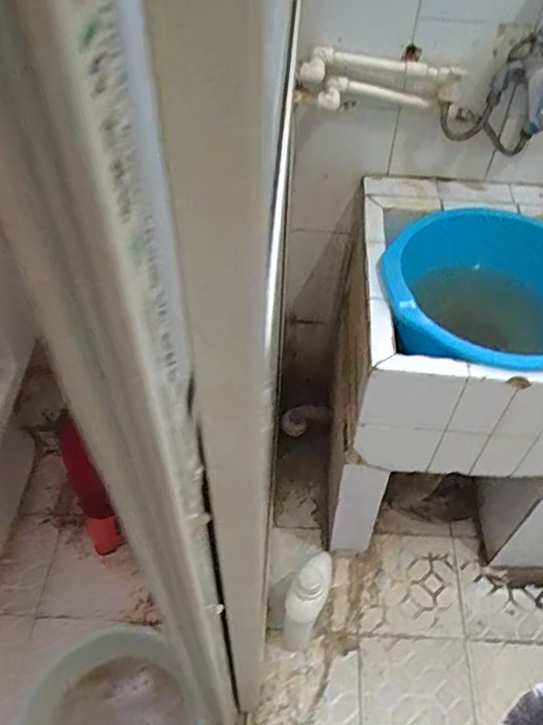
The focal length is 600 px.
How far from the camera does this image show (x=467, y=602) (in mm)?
1517

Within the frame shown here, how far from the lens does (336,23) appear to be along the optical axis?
1.02 metres

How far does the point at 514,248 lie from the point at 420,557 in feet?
2.88

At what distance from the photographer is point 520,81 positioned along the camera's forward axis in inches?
43.07

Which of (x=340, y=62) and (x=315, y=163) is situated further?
(x=315, y=163)

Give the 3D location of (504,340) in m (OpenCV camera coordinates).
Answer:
(0.442, -0.041, 1.107)

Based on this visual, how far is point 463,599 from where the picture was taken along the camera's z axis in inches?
59.86

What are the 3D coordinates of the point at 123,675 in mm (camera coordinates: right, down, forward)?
(-329, 700, 1343)

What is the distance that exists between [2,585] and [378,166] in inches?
53.51

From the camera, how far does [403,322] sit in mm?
1028

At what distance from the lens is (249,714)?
1335mm

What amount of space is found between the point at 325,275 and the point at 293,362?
0.32m

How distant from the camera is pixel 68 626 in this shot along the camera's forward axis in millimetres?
1454

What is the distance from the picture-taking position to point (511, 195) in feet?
4.15

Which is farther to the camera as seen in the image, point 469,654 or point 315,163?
point 469,654

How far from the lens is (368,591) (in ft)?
5.00

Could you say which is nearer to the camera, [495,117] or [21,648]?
[495,117]

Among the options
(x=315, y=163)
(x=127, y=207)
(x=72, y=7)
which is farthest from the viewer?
(x=315, y=163)

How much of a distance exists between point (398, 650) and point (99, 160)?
1520 mm

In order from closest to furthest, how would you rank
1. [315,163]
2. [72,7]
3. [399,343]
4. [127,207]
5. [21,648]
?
[72,7], [127,207], [399,343], [315,163], [21,648]

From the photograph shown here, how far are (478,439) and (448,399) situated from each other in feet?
0.49

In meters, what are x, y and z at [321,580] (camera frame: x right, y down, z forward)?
(0.102, 0.446, 1.210)

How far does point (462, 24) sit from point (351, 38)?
203 mm
